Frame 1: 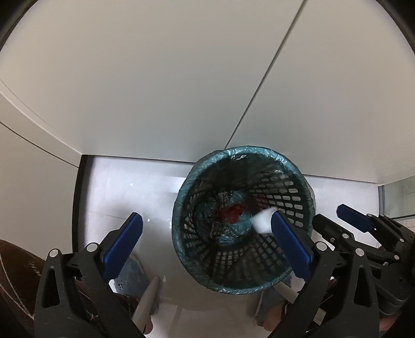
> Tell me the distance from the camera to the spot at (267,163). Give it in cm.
31.0 cm
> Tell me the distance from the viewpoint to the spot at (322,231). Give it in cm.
11.6 cm
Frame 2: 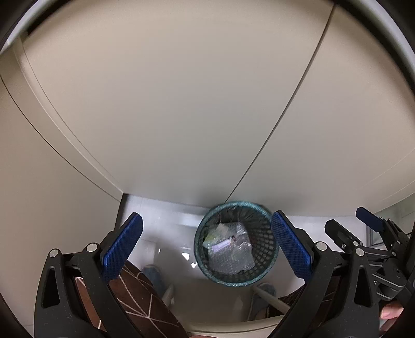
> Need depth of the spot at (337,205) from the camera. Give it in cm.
45.9 cm
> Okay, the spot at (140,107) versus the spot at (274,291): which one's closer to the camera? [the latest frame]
the spot at (140,107)
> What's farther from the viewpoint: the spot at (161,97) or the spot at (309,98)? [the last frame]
the spot at (161,97)
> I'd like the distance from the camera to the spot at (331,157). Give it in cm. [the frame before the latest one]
28.8 cm
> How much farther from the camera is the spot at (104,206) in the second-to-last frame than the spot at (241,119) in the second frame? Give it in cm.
27.6 cm
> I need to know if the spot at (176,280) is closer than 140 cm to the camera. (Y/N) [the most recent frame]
Y
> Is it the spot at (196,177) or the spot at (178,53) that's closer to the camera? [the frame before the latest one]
the spot at (178,53)
